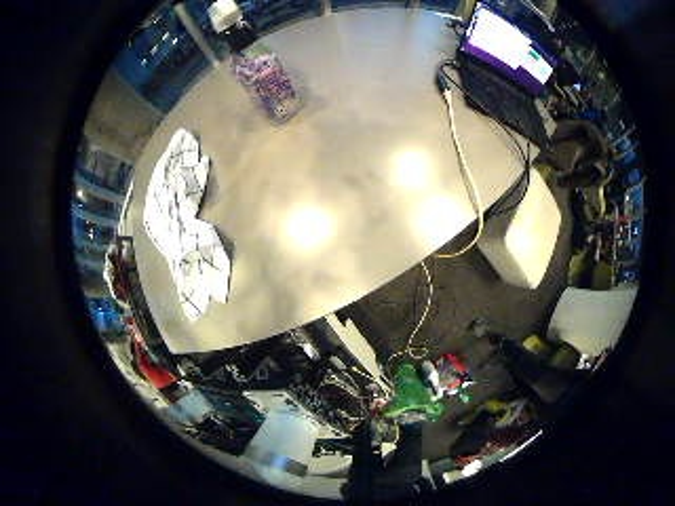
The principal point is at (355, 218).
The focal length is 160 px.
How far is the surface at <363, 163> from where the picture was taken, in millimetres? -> Around 254mm.
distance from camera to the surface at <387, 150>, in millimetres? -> Close to 258mm.
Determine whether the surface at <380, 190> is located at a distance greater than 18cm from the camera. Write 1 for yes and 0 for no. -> 1
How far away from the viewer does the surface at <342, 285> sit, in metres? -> 0.225m.
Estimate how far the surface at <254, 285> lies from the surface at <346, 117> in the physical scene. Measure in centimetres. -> About 34.6cm.
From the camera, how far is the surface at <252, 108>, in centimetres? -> About 28.0cm from the camera.
